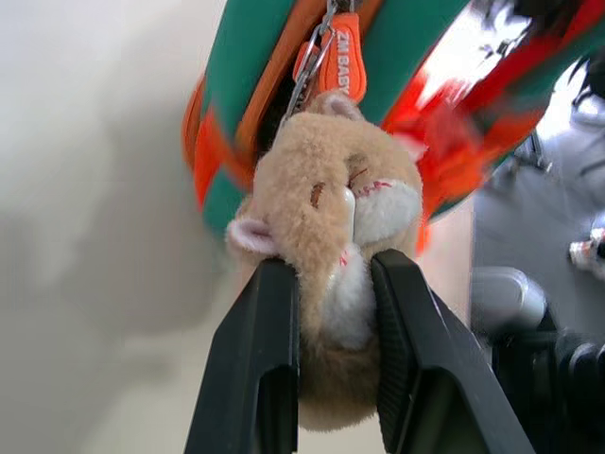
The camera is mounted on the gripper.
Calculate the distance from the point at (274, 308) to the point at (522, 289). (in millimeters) 459 mm
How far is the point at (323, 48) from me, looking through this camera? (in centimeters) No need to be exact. 12 cm
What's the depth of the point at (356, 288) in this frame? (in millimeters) 80 mm
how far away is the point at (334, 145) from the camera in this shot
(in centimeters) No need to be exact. 9 cm
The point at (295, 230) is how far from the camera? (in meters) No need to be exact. 0.08 m
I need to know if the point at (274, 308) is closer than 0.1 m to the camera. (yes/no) Yes
